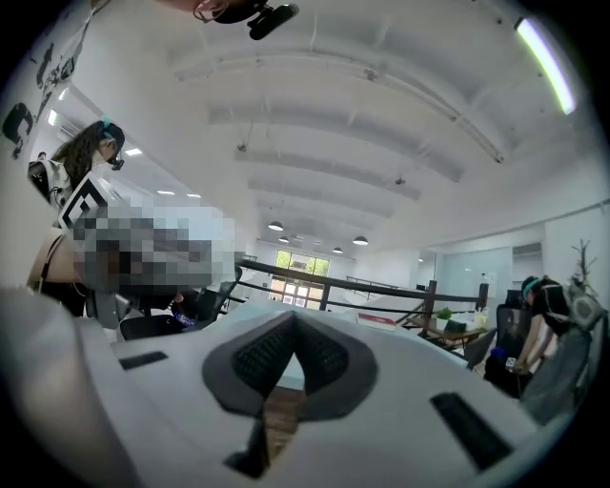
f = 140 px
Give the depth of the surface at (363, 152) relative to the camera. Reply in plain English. Relative to the camera, the surface at (363, 152) sits at a depth of 2.56 metres.
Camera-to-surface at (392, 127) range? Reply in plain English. Along the camera's viewing axis, the surface at (392, 127) is 1.84 metres out.
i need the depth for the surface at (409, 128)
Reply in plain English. The estimated depth of the surface at (409, 128) from the camera is 1.71 metres.
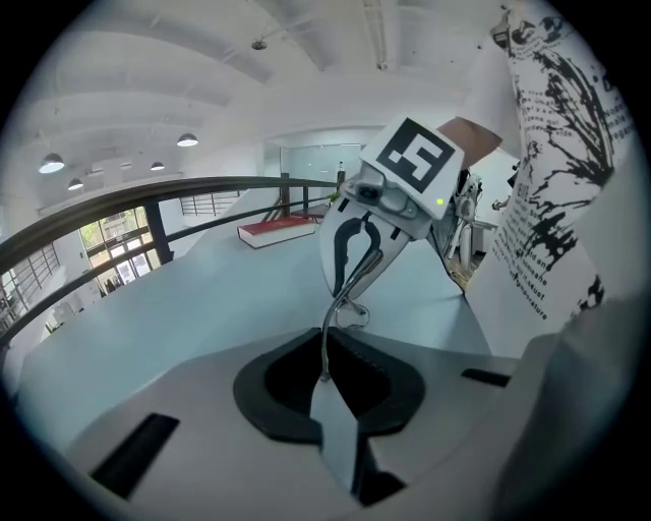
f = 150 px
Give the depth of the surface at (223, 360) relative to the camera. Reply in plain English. Relative to the camera, the surface at (223, 360) sits at a depth of 0.15 metres.
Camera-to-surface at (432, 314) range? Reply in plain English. Along the camera's viewing axis, the surface at (432, 314) is 0.23 metres out.
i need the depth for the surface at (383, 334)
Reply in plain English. The estimated depth of the surface at (383, 334) from the camera is 0.20 metres.
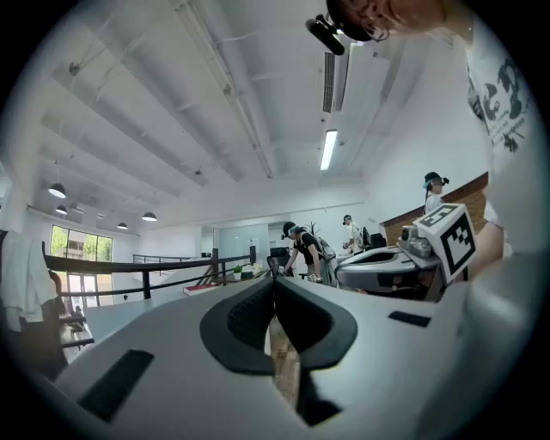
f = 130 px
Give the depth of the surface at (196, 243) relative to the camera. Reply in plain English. Relative to the camera, the surface at (196, 243) sits at a depth of 3.86 metres.
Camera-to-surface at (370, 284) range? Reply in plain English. Along the camera's viewing axis, the surface at (370, 284) is 0.12 metres out.
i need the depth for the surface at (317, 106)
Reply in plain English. The estimated depth of the surface at (317, 106) from the camera is 1.90 metres.
